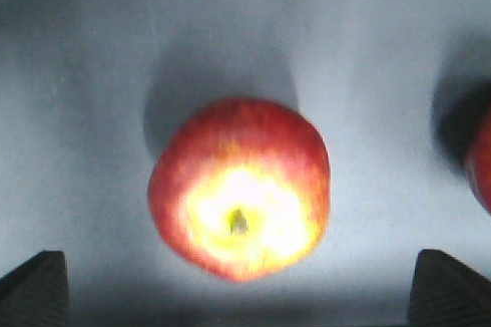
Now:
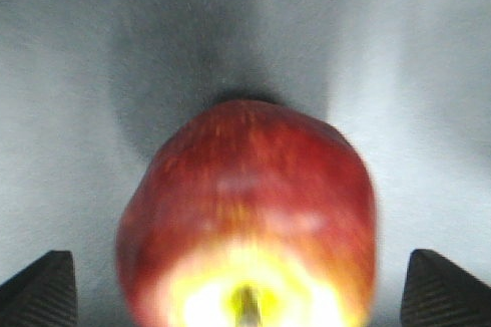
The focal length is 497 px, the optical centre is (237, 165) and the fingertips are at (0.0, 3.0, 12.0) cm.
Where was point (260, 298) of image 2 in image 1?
[247, 217]
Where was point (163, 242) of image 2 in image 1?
[184, 172]
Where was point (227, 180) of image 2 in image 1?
[225, 130]
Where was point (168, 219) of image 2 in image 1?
[188, 157]
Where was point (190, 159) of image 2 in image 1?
[202, 122]
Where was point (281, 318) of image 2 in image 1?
[262, 229]
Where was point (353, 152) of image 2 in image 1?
[308, 122]
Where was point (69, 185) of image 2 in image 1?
[109, 176]
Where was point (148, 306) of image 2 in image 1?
[173, 218]
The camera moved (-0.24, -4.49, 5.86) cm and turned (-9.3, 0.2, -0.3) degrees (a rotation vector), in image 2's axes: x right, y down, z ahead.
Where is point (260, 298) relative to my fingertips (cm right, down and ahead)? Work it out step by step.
Match in image 1: (247, 217)
Lens distortion: small
Corrected for the turn = (247, 217) rotated by (9.3, -0.2, 0.3) degrees = (245, 136)
Parallax in y = 136 - 298 = -162 px
Pixels from centre = 136 - 165 = -29 px
Depth = (focal length × move down - pixels from centre × move ahead) / parallax = (497 × (-4.49) - (-29) × 5.86) / (-162) = (-2231.53 - (-169.94)) / (-162) = -2061.59 / (-162) = 12.7 cm
Right of the camera = (x - centre x) × depth / focal length = (260 - 237) × 12.7 / 497 = 0.6 cm
Down from the camera = (y - centre y) × depth / focal length = (298 - 165) × 12.7 / 497 = 3.4 cm
From the fingertips = (right, down, depth) - fingertips = (0.6, 3.4, 12.7) - (0.0, 3.0, 12.0) = (0.6, 0.4, 0.7) cm
Between the fingers? yes
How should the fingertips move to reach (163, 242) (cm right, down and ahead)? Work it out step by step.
Match in image 1: (184, 172)
Lens distortion: small
Corrected for the turn = (184, 172) rotated by (9.3, -0.2, 0.3) degrees = (182, 90)
Parallax in y = 90 - 242 = -152 px
Pixels from centre = 90 - 165 = -75 px
Depth = (focal length × move down - pixels from centre × move ahead) / parallax = (497 × (-4.49) - (-75) × 5.86) / (-152) = (-2231.53 - (-439.5)) / (-152) = -1792.03 / (-152) = 11.8 cm
Right of the camera = (x - centre x) × depth / focal length = (163 - 237) × 11.8 / 497 = -1.8 cm
Down from the camera = (y - centre y) × depth / focal length = (242 - 165) × 11.8 / 497 = 1.8 cm
From the fingertips = (right, down, depth) - fingertips = (-1.8, 1.8, 11.8) - (0.0, 3.0, 12.0) = (-1.8, -1.2, -0.2) cm
Between the fingers? maybe
